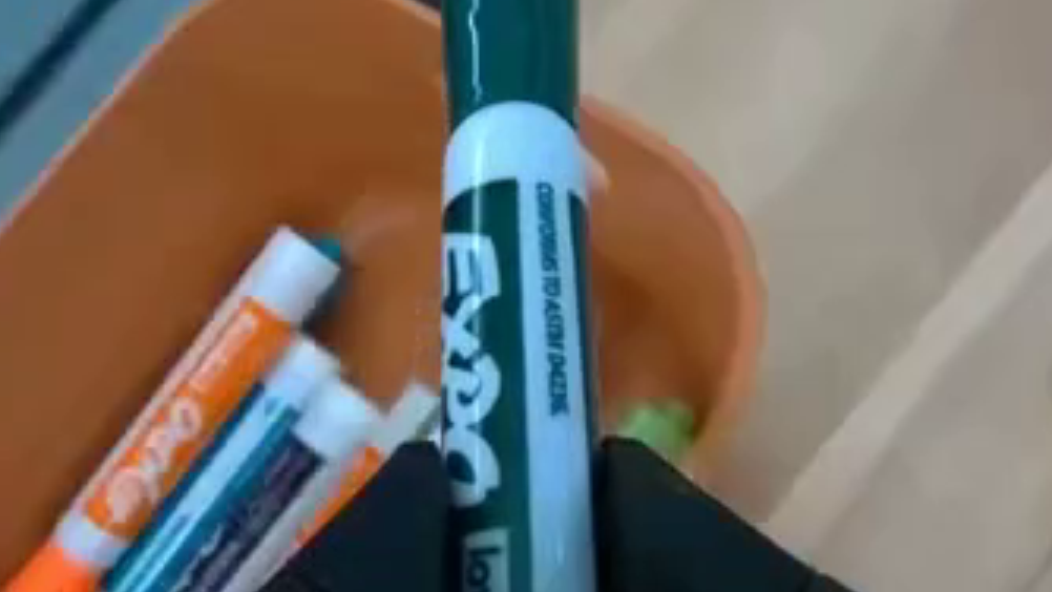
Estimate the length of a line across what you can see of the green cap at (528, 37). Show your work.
Actual size ≈ 1.4 cm
Edge pixels: (444, 42), (579, 35)
Size in the image = √((579 − 444)² + (42 − 35)²) = 135 px
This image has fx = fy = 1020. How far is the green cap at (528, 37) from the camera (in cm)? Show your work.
Depth = focal length × actual size ÷ size in the image = 1020 × 1.4 ÷ 135 = 10.6 cm
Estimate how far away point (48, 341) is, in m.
0.232
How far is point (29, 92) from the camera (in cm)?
159.4
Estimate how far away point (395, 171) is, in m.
0.258
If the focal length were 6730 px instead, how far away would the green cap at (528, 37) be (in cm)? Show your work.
Depth = focal length × actual size ÷ size in the image = 6730 × 1.4 ÷ 135 = 69.8 cm
